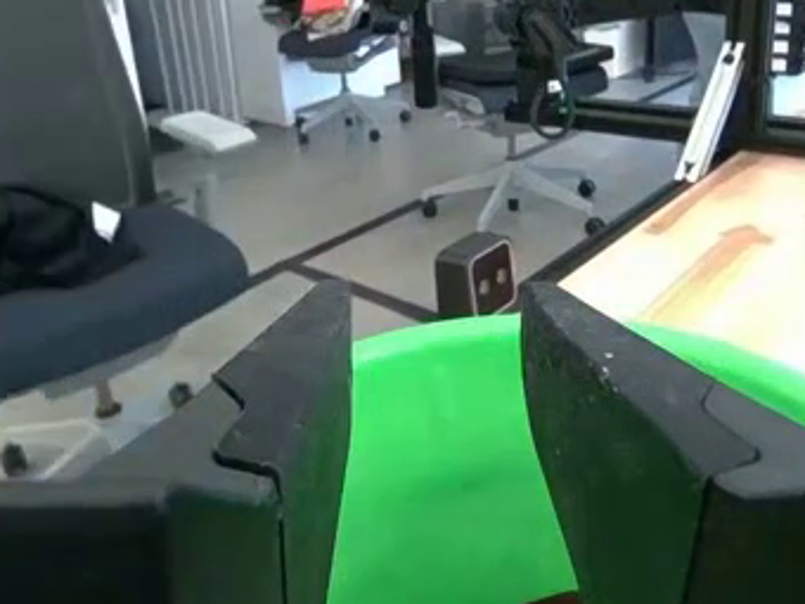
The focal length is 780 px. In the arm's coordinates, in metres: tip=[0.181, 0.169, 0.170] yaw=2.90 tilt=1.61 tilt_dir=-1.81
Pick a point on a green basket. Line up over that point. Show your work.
Green basket: pixel (451, 545)
Where the gripper would land: below the image
Error right in the image ≈ -0.001 m
Error up in the image ≈ 0.083 m
Image right, in the arm's axes = (cos(yaw), sin(yaw)) = (cos(2.90), sin(2.90)) = (-0.971, 0.239)
Image up, in the arm's axes = (-sin(yaw), cos(yaw)) = (-0.239, -0.971)
Move = error right × image right + error up × image up = -0.001 × (-0.971, 0.239) + 0.083 × (-0.239, -0.971) = (-0.019, -0.081) m
Target = tip + move = (0.181, 0.169) + (-0.019, -0.081) = (0.162, 0.088) m
Length of the move = √((-0.019)² + (-0.081)²) = 0.083 m
Lined up before the move (within 0.02 m)? 0.083 ≥ 0.02, so no
